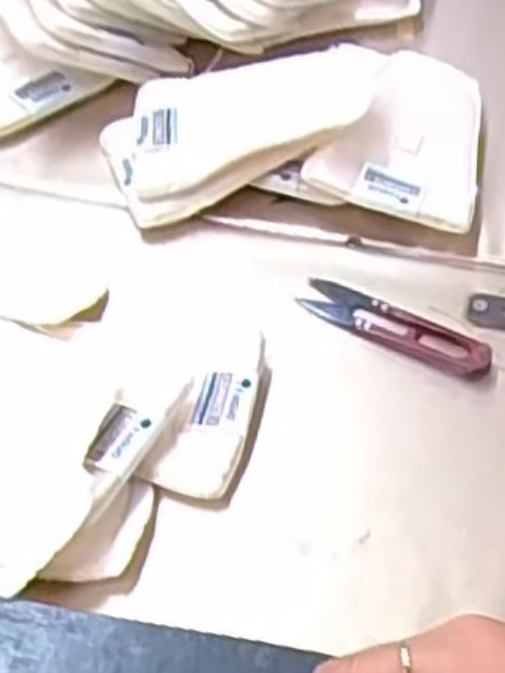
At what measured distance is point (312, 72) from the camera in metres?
0.58

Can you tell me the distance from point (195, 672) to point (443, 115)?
33.8 cm

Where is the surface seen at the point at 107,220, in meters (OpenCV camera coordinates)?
(-0.075, -0.060, 0.574)

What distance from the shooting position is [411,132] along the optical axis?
567 millimetres

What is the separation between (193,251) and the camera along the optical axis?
55.9 cm

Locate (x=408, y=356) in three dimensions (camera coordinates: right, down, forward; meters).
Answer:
(0.075, 0.010, 0.506)

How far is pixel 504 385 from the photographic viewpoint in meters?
0.50

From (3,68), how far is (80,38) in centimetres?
6.2

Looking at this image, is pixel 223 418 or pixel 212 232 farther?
pixel 212 232

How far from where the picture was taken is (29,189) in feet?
1.95

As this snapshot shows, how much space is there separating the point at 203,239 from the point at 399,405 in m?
0.14

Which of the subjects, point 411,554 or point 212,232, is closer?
point 411,554

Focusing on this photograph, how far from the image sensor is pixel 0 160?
60.6 centimetres

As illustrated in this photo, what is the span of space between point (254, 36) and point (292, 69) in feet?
0.12

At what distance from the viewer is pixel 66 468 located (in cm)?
42.5

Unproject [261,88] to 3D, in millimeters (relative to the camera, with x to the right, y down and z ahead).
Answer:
(6, -131, 580)

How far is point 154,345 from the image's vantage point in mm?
497

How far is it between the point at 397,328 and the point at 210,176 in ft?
0.41

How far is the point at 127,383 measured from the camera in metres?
0.47

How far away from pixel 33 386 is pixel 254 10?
0.26 metres

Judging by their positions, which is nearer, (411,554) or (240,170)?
(411,554)
